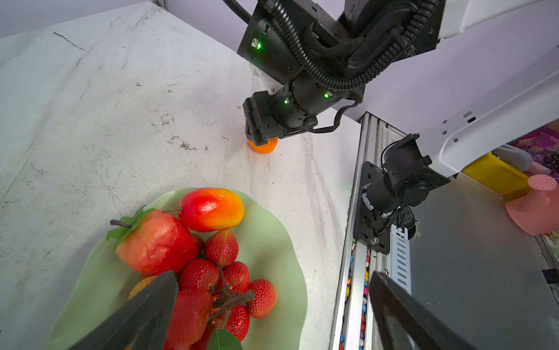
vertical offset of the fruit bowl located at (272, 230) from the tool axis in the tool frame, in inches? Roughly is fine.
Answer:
down: 4in
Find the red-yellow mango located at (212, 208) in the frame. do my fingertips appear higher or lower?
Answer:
lower
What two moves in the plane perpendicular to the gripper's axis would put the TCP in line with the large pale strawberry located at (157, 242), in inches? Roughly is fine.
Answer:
left: 4in / down: 2in
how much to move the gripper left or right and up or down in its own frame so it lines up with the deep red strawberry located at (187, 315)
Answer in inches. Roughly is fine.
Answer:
left: 3in / down: 3in
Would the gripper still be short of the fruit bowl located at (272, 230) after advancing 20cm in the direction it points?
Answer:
no
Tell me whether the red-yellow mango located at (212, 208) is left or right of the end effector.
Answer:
left
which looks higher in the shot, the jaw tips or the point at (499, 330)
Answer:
the jaw tips
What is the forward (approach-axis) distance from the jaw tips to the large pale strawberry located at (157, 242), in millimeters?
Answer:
78mm
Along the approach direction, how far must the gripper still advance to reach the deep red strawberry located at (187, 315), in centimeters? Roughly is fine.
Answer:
3cm
